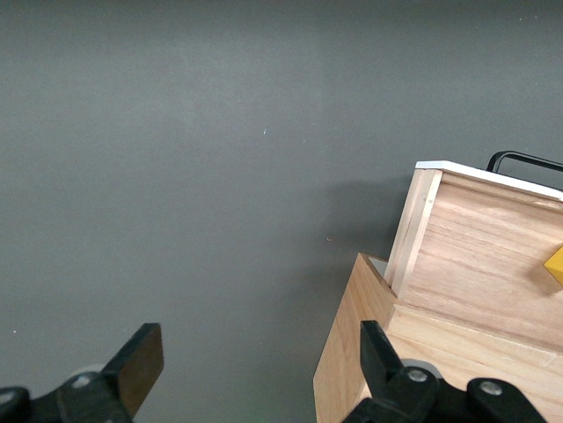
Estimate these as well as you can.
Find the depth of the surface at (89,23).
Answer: The surface at (89,23) sits 52.2cm from the camera.
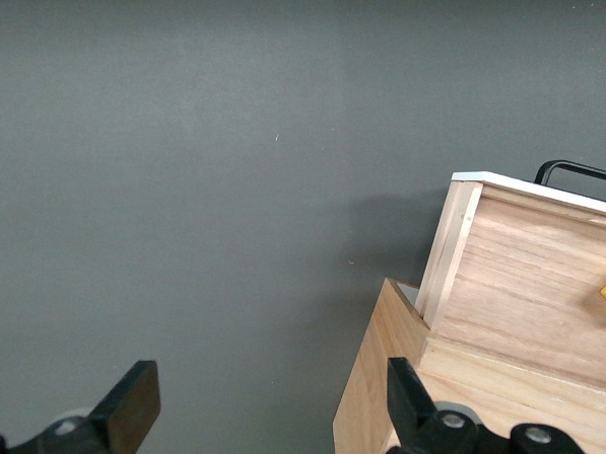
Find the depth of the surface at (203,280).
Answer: The surface at (203,280) sits 58.7cm from the camera.
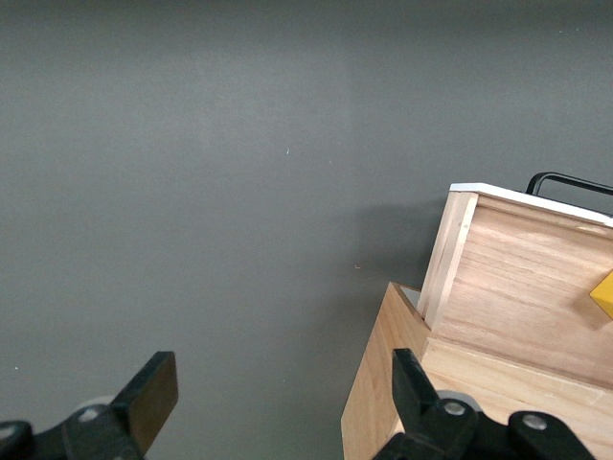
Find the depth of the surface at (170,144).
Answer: The surface at (170,144) sits 55.7cm from the camera.
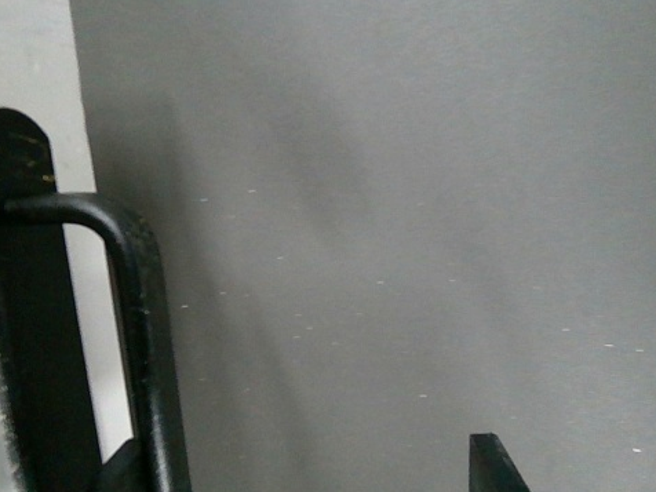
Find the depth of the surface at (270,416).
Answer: The surface at (270,416) sits 30.6cm from the camera.
